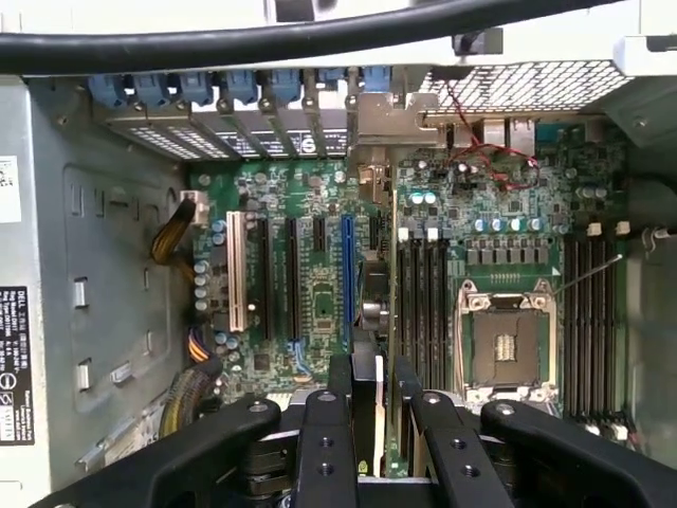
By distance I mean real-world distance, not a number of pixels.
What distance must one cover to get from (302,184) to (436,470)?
252mm

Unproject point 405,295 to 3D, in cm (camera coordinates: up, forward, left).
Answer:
(-2.7, 30.6, -5.0)

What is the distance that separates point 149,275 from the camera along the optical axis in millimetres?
259

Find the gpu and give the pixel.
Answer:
(387, 318)

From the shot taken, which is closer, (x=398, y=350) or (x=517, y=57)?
(x=517, y=57)

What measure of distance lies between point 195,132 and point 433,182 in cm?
16.8

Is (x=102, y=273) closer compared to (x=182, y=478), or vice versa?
(x=182, y=478)

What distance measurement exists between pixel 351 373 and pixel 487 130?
0.689 feet

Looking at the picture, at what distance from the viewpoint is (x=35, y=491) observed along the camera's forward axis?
16.8 centimetres

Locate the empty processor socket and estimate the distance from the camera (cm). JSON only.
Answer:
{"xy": [508, 339], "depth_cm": 30.8}

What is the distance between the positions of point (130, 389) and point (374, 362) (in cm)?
16.5

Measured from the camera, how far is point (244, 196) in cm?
30.8

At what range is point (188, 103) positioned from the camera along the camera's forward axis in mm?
196

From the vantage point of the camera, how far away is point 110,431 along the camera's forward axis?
0.699ft

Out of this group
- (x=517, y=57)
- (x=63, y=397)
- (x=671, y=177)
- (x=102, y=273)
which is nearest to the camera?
(x=517, y=57)

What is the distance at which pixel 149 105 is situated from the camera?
196mm

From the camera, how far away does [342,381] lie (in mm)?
127

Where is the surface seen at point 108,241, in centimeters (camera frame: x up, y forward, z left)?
(0.9, 21.4, 11.9)

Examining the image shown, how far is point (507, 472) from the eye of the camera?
3.89 inches
